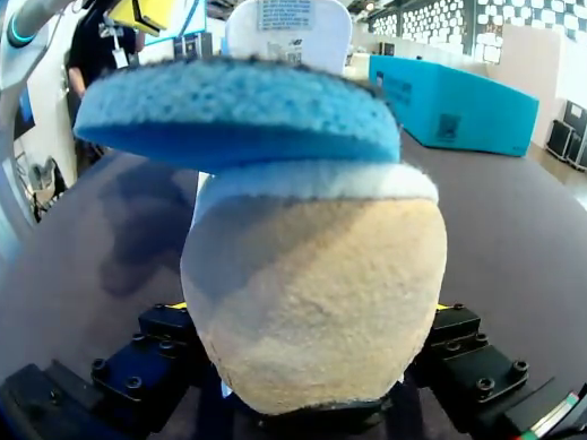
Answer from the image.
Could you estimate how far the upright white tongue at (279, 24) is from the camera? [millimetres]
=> 105
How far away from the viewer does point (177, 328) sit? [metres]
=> 0.066
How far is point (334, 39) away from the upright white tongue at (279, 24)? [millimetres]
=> 36
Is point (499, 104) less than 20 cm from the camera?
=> No
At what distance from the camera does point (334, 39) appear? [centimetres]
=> 11.5
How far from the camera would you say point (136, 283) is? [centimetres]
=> 15.6
